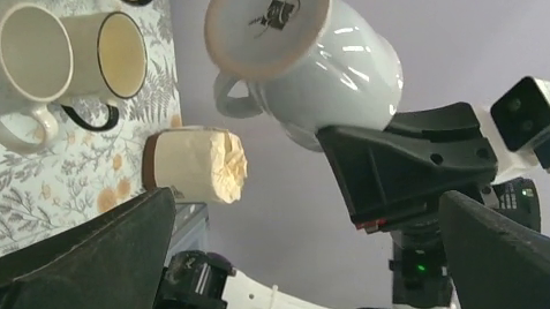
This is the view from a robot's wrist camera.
Does the mug @ column 20, row 43 lie on the left-hand or right-hand side of the gripper? Answer: left
In this picture, the handle @ column 240, row 108 is left of the gripper or right? Answer: left
What's the forward offset of the mug @ column 20, row 43 from the fingertips along the tool axis? Measure in inches. Roughly is fine. Just the number. Answer: 9
What's the depth to the handle @ column 240, row 108? Measure in inches. Roughly is fine. Just the number. Answer: 11
